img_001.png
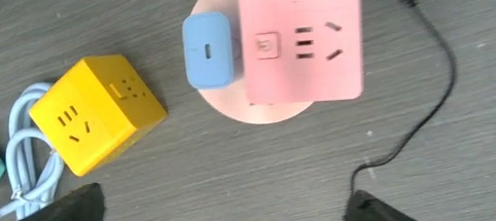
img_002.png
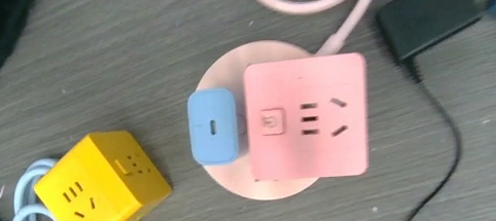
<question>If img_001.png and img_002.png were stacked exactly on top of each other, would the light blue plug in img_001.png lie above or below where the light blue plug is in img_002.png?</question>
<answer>above</answer>
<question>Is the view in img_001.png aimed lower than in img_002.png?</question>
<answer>yes</answer>
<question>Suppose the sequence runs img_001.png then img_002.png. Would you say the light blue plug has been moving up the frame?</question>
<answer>no</answer>
